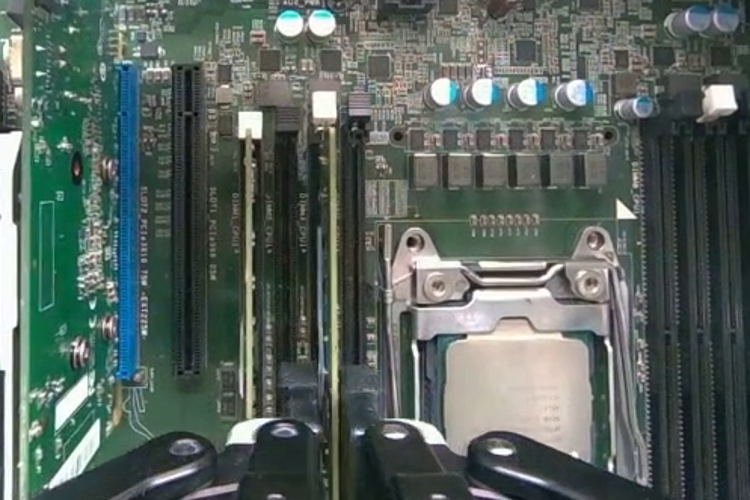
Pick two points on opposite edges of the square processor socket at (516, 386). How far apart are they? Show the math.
Physical size ~ 4.4 cm
Opposite edges: (444, 383), (592, 391)
Apparent size = sqrt((592 - 444)**2 + (391 - 383)**2) = 148 px
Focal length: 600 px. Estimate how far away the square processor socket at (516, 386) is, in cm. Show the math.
Distance = focal length * physical size / apparent size = 600 * 4.4 / 148 = 17.8 cm
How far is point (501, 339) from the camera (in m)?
0.17
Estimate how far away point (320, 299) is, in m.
0.17
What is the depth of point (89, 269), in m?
0.14
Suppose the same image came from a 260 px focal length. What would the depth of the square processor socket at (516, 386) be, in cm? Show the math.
Distance = focal length * physical size / apparent size = 260 * 4.4 / 148 = 7.7 cm
